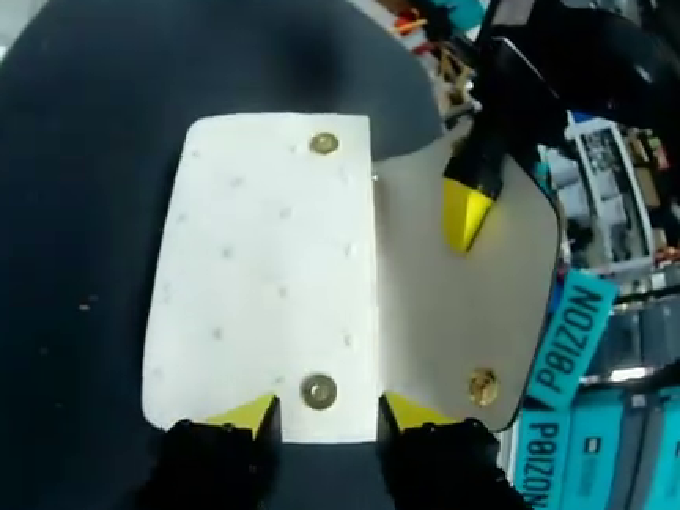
Query: In terms of distance to the camera, which is greater: pixel column 463, row 392 or pixel column 98, row 314?
Result: pixel column 98, row 314
Query: In terms of distance to the camera, which is greater: pixel column 384, row 123 or pixel column 509, row 197?
Result: pixel column 384, row 123
Query: In terms of distance to the camera, which is greater: pixel column 277, row 296 or pixel column 195, row 48?
Result: pixel column 195, row 48
Query: please estimate depth for pixel column 98, row 125
In cm, please.
Result: 20.5
Query: Length of the straight line joining pixel column 384, row 123 and pixel column 98, row 125 in cm?
Result: 40.6
